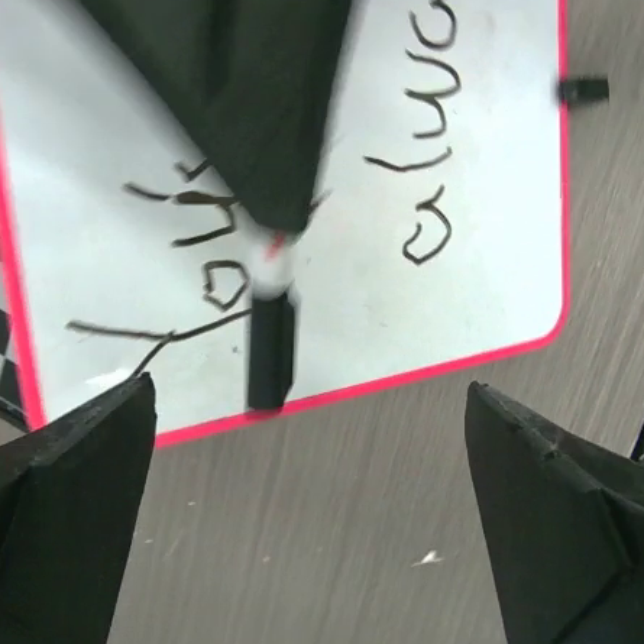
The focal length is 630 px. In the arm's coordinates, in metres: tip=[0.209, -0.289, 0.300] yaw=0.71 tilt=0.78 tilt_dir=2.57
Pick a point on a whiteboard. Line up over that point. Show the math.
Whiteboard: pixel (431, 248)
Spot straight below the gripper: (405, 310)
Error right in the image ~ 0.012 m
Error up in the image ~ 0.031 m
Image right, in the arm's axes = (cos(yaw), sin(yaw)) = (cos(0.71), sin(0.71)) = (0.758, 0.652)
Image up, in the arm's axes = (-sin(yaw), cos(yaw)) = (-0.652, 0.758)
Move = error right * image right + error up * image up = 0.012 * (0.758, 0.652) + 0.031 * (-0.652, 0.758) = (-0.011, 0.031) m
Goal = tip + move = (0.209, -0.289) + (-0.011, 0.031) = (0.198, -0.258) m
Distance to move = sqrt((-0.011)**2 + 0.031**2) = 0.033 m
Already lined up (within 0.02 m)? 0.033 >= 0.02, so no
